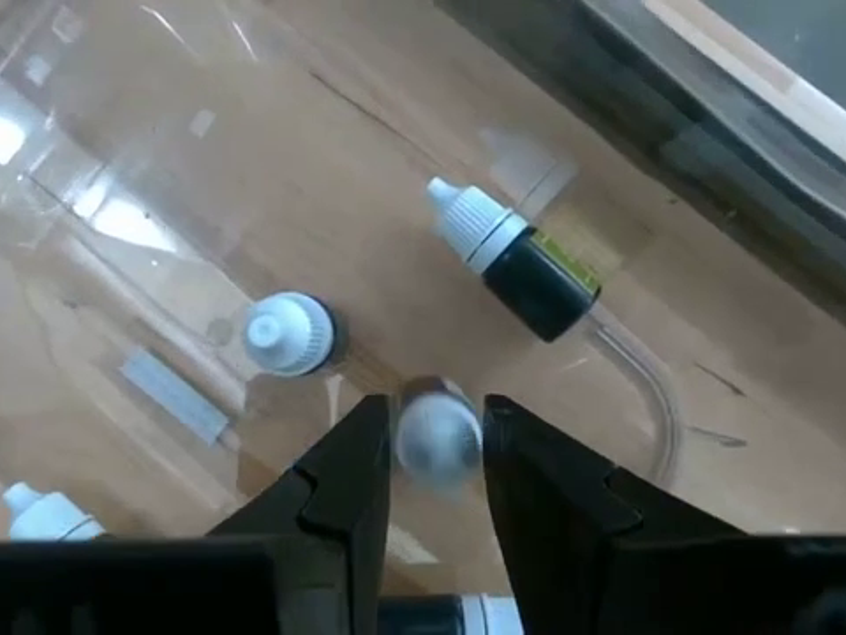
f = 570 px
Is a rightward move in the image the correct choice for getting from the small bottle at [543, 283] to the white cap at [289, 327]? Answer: No
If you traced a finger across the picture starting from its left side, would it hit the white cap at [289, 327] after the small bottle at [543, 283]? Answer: No
